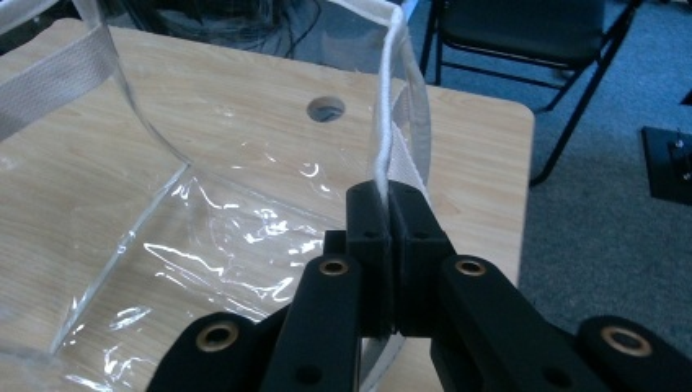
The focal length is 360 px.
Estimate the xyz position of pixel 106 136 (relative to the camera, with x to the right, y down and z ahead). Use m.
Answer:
(-0.306, -0.076, 0.452)

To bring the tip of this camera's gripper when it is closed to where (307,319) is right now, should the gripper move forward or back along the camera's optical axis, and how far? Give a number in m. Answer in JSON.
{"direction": "back", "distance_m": 0.054}

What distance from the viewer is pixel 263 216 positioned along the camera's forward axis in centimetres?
36.9

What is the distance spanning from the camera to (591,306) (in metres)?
0.914

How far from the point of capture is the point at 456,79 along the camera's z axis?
4.711 feet

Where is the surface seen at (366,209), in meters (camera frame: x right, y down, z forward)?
(0.006, 0.004, 0.094)

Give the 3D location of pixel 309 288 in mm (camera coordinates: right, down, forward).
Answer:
(-7, 17, 66)

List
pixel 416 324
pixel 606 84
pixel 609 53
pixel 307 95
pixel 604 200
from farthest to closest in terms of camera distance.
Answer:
pixel 606 84 > pixel 604 200 > pixel 609 53 > pixel 307 95 > pixel 416 324

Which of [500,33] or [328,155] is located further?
[500,33]

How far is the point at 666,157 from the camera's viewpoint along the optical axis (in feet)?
3.756

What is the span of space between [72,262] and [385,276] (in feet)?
1.275

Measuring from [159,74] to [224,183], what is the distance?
0.253m

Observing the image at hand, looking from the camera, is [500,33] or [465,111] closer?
[465,111]

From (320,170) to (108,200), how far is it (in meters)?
0.238

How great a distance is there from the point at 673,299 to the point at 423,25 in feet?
4.573

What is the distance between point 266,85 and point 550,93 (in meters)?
1.262

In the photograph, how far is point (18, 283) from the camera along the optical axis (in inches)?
13.30

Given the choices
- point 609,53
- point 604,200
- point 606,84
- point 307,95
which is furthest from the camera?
point 606,84

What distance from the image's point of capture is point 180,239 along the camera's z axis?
0.357m

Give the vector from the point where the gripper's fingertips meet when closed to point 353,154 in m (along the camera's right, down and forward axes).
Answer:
(0.000, -0.054, 0.301)

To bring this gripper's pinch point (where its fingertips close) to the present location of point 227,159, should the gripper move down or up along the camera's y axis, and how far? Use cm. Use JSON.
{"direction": "up", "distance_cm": 4.9}

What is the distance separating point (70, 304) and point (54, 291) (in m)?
0.026

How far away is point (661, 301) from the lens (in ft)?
2.990

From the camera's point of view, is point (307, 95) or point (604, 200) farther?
point (604, 200)

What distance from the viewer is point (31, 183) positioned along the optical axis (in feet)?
1.348

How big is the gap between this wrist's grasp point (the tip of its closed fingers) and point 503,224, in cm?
28.0

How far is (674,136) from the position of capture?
3.921ft
